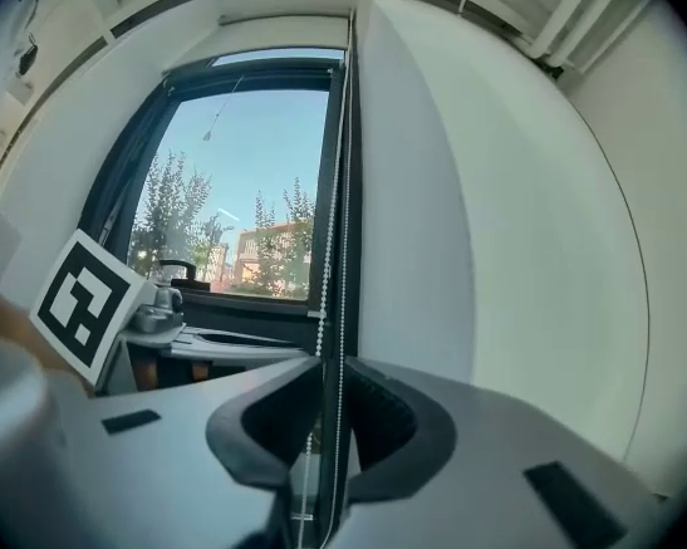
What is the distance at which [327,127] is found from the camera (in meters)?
0.392

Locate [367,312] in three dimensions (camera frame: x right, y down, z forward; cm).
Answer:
(3.3, 5.2, 25.6)

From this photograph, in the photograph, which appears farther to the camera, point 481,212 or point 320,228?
point 320,228

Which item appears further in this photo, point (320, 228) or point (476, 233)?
point (320, 228)

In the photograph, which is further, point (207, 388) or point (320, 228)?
point (320, 228)

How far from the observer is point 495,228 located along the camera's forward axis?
7.4cm

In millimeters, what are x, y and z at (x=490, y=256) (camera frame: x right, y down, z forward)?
(66, -7, 74)

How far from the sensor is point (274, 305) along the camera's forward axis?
305mm

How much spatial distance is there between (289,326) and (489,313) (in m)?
0.301

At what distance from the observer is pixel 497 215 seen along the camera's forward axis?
2.92 inches

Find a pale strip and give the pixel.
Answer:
[281,58]

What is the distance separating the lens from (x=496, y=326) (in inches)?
2.73

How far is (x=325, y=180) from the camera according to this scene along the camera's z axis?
36.0 centimetres

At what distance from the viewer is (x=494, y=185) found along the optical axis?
7.6 centimetres

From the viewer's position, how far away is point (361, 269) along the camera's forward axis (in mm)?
300

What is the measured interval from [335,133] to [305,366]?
0.475 meters

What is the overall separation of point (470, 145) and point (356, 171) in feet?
0.908

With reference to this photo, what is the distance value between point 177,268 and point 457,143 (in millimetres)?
567
